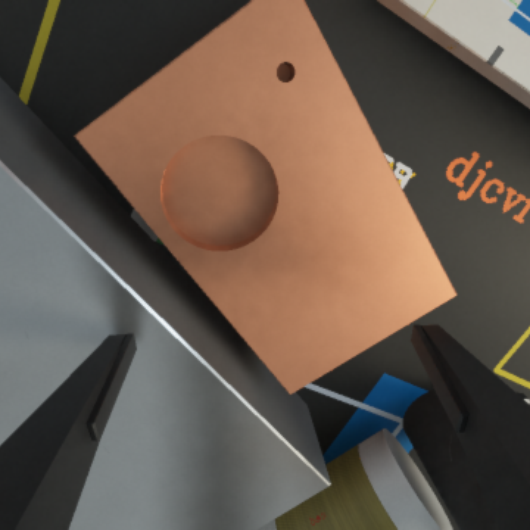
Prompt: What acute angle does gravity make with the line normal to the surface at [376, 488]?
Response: 67°.

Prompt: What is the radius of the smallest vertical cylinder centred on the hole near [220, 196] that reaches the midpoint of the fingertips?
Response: 42mm.

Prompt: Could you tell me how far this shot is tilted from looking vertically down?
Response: 24°.

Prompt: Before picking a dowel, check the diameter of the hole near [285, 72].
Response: 5mm.

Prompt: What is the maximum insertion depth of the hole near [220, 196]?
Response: 5mm.

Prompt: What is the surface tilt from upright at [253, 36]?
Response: 90°.

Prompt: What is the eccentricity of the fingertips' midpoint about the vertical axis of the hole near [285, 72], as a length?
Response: 75mm.

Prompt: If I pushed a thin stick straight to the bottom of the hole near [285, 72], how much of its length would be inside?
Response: 8mm.

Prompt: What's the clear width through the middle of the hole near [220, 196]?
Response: 37mm.

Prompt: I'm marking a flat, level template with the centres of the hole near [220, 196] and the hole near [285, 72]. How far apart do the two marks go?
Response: 41mm.

